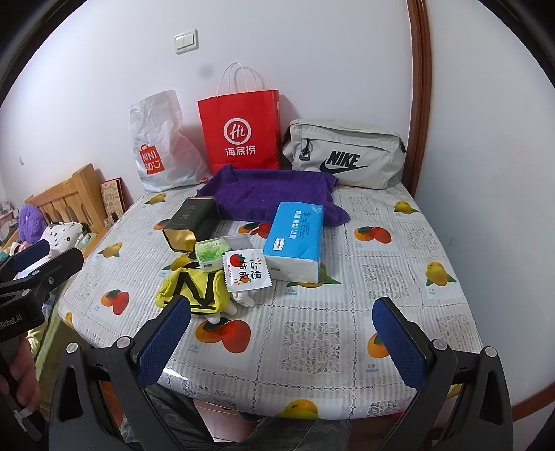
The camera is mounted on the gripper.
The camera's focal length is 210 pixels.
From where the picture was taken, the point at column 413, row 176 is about 689mm away.
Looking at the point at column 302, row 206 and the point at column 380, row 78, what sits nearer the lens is the point at column 302, row 206.
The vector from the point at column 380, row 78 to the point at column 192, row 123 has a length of 691mm.
